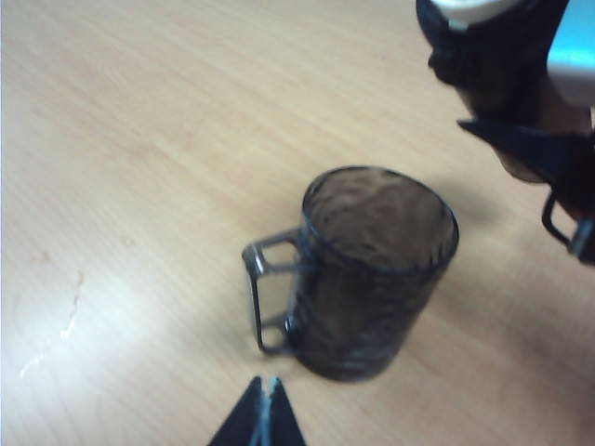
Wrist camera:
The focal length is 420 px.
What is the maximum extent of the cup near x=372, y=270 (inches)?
About 4.7 in.
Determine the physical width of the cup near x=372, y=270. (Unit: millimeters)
About 78 mm.
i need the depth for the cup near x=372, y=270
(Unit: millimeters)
About 176 mm.
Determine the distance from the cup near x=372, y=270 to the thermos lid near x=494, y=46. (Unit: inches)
About 3.9 in.
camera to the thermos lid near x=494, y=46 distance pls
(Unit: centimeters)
About 16.3 cm.
